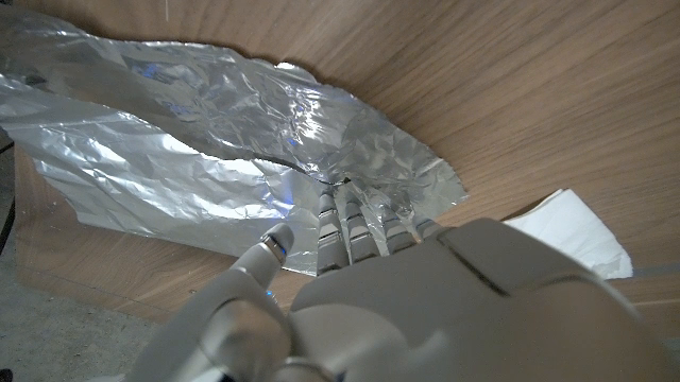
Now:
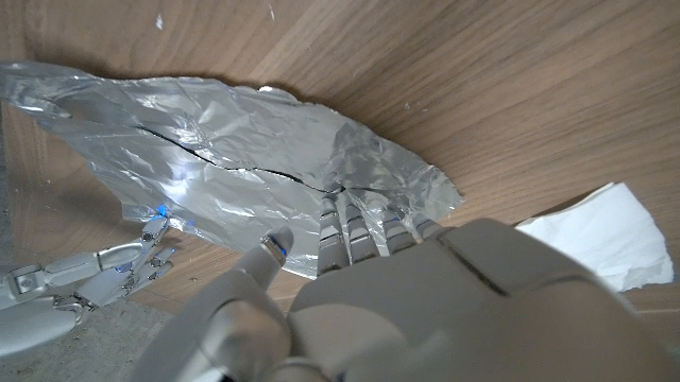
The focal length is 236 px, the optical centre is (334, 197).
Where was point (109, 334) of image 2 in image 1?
[110, 350]
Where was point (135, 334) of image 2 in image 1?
[136, 349]
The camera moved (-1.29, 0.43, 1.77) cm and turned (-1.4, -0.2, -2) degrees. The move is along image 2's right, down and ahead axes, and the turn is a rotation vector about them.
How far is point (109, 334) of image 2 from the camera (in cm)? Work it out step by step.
In image 1: (110, 350)
Lens distortion: small, but non-square pixels can throw off triangulation
Estimated depth: about 70.2 cm
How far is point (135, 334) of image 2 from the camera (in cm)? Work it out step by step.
In image 1: (136, 349)
Lens distortion: small, but non-square pixels can throw off triangulation
Estimated depth: about 74.2 cm
